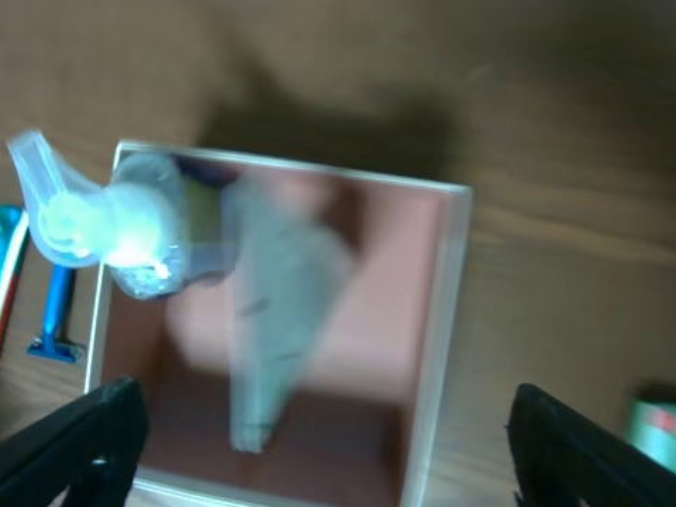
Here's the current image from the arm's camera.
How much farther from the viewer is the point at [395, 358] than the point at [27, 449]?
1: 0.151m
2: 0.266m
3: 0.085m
2
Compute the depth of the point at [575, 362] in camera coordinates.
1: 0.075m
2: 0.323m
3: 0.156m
2
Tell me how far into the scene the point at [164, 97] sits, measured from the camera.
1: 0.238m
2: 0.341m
2
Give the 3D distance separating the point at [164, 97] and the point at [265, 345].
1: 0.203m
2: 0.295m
1
